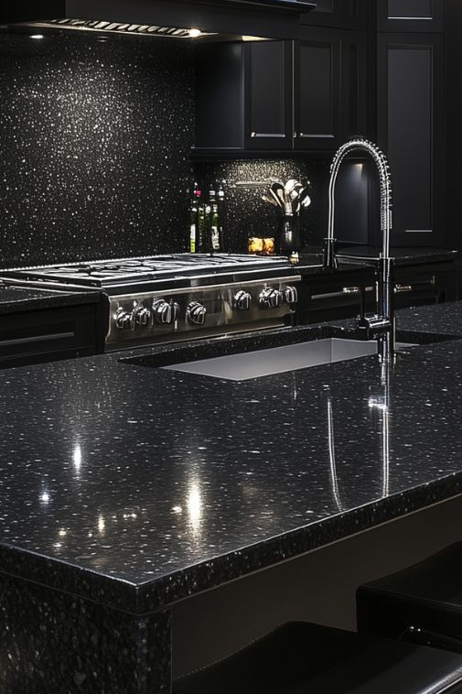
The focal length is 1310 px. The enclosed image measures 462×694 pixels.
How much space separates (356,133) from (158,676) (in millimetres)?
4979

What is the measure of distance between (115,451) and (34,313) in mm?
2365

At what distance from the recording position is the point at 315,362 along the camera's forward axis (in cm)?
324

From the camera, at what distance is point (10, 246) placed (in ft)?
16.4

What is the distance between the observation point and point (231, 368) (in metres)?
3.08

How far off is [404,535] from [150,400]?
0.56 metres

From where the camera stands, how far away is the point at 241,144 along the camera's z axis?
18.1ft

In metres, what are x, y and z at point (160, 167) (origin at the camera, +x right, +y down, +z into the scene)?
(-0.30, -0.78, 5.59)

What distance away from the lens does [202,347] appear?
121 inches

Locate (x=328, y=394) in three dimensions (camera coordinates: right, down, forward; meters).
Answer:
(0.18, 0.09, 2.46)

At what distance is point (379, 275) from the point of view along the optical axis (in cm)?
324

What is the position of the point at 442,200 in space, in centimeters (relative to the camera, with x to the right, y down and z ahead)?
(103, -72, 639)

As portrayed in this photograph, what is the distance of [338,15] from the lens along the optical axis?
19.4 feet

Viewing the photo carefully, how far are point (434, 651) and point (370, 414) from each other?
48 cm

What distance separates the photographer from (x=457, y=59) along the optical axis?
20.6 feet

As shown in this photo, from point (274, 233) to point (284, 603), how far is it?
13.2ft

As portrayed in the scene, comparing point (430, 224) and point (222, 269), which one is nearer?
point (222, 269)

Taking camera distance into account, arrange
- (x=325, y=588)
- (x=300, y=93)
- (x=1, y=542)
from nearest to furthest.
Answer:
(x=1, y=542) → (x=325, y=588) → (x=300, y=93)

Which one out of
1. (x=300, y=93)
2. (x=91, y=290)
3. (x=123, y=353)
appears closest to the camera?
(x=123, y=353)

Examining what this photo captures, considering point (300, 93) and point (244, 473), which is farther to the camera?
point (300, 93)

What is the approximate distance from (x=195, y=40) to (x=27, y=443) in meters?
3.75

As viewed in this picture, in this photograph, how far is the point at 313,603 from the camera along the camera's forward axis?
230 centimetres

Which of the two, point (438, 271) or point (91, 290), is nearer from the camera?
point (91, 290)
